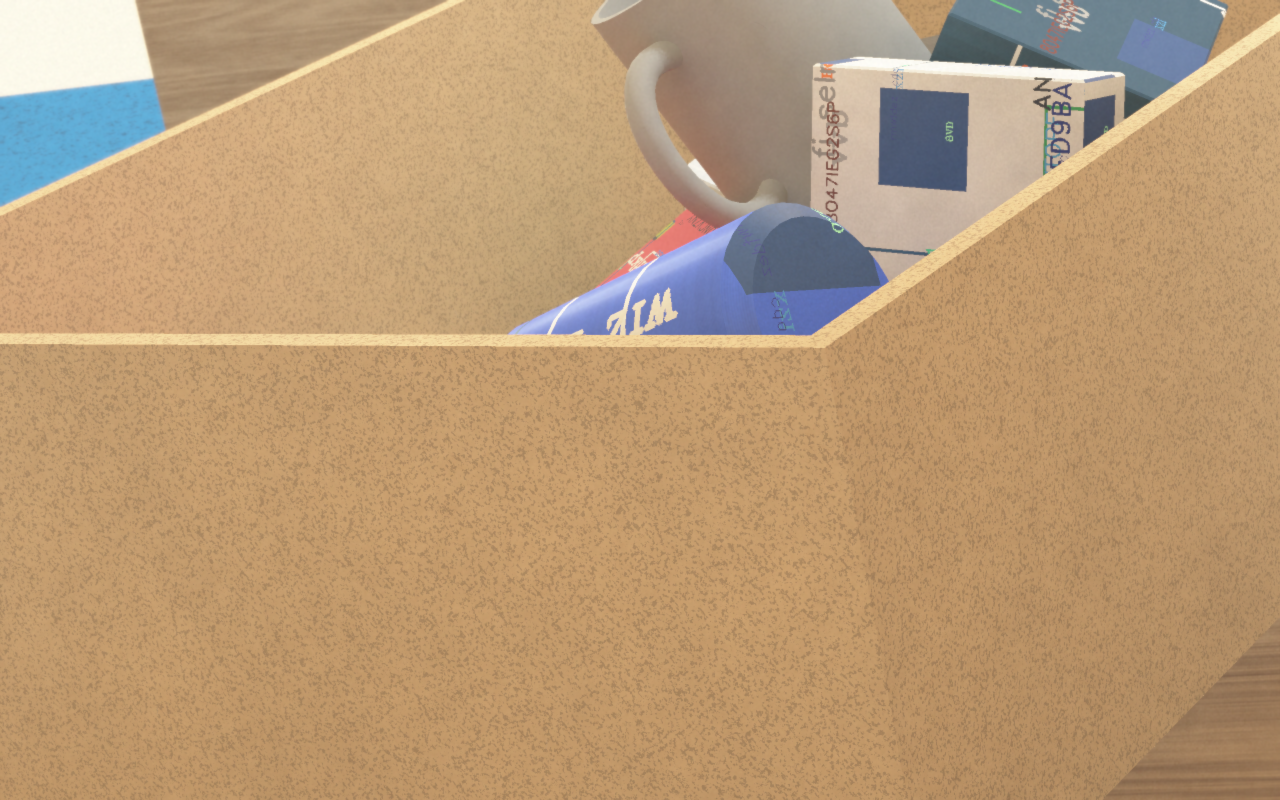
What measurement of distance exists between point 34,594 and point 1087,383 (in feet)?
1.04

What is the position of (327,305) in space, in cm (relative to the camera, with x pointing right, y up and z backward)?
(-11.7, 3.5, -131.0)

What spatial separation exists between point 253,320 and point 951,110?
0.34 meters

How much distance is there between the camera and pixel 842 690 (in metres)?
0.89

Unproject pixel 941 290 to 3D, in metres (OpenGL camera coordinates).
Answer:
(0.077, 0.028, -0.900)

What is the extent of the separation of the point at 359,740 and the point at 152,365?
120 millimetres

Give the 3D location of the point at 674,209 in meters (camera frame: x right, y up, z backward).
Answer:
(0.015, 0.082, -1.504)

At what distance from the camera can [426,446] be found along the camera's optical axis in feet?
3.06

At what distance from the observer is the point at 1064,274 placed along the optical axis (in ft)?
3.14

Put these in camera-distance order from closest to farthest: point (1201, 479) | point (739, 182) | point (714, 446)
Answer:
point (714, 446) < point (1201, 479) < point (739, 182)

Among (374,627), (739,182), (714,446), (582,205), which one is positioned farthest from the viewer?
(582,205)

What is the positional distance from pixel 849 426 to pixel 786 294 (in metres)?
0.07

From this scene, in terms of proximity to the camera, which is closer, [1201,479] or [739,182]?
[1201,479]

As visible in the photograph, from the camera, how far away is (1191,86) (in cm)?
102.8

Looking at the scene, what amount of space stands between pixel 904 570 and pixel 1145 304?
0.15m

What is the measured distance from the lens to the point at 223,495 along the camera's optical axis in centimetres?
98.0

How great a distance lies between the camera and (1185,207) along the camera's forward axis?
101.9 cm

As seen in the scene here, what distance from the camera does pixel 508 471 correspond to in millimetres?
921

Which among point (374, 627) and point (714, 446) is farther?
point (374, 627)

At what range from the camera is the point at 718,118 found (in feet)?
3.69

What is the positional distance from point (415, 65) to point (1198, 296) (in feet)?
1.39

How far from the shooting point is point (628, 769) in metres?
0.94

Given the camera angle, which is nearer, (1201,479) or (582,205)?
(1201,479)
